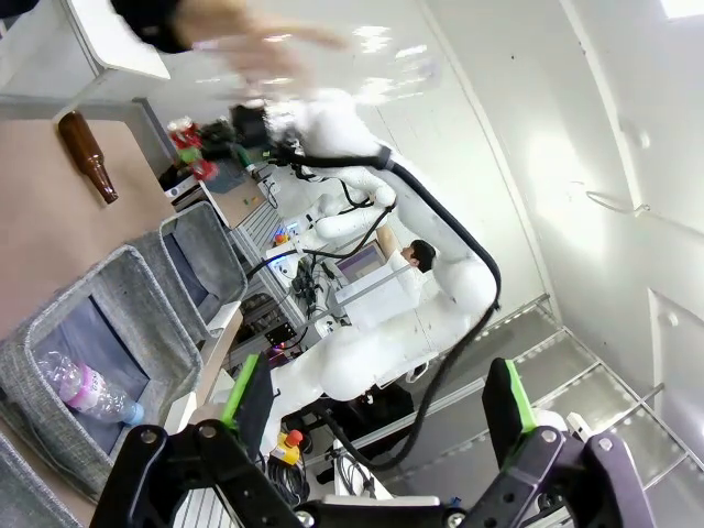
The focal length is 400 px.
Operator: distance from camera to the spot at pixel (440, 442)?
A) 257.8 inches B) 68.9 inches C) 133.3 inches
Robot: C
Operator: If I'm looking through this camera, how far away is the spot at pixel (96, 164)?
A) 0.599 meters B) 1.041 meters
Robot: A
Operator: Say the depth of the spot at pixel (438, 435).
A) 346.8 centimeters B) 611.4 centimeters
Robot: A
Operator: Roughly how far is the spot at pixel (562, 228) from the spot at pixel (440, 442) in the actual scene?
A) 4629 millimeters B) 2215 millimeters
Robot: B
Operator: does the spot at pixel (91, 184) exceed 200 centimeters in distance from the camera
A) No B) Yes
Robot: A
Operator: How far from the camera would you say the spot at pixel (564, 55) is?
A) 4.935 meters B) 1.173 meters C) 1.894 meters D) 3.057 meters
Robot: C
